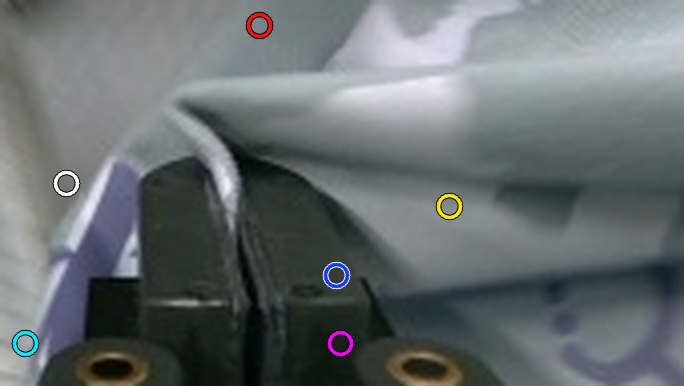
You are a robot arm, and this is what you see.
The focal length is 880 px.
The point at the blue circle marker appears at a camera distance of 0.083 m.
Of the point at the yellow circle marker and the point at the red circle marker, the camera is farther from the point at the red circle marker.
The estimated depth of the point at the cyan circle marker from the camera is 0.171 m.
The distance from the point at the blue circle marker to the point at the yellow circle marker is 0.035 m.
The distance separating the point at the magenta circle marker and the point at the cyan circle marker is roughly 0.112 m.
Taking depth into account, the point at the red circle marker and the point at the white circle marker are 0.068 m apart.
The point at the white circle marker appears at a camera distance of 0.194 m.
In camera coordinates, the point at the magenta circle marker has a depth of 0.079 m.
